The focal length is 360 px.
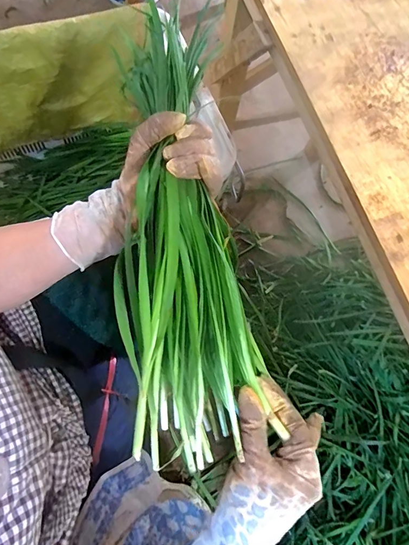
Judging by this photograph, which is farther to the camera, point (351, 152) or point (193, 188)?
point (351, 152)

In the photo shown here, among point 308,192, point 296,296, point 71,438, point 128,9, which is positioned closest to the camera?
point 71,438

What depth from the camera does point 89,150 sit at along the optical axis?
101.2cm

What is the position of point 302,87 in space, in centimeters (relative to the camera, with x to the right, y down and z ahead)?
(11.0, -21.0, 40.8)

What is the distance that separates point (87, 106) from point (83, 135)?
0.107m

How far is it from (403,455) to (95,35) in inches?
41.88

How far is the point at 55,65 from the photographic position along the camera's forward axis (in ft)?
2.555

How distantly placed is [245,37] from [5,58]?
538mm

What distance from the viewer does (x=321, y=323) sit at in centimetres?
89.6

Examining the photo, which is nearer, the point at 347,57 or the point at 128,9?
the point at 347,57

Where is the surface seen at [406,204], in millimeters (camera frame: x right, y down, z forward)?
(199, -69, 370)

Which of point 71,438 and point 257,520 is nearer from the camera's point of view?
point 257,520

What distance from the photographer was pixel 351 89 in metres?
0.411

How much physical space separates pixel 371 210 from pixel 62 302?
14.61 inches

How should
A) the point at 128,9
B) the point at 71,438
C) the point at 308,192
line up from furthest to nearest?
the point at 308,192
the point at 128,9
the point at 71,438

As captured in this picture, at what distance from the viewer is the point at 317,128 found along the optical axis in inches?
15.76

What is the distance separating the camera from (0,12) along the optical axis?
121.6 centimetres

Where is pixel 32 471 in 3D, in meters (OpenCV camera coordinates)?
(-0.134, 0.154, 0.283)

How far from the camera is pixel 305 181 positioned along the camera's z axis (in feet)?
3.596

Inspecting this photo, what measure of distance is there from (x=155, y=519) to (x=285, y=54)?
58.7 centimetres

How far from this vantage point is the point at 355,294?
93.0 cm

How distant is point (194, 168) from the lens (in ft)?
1.056

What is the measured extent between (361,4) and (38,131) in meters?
0.779
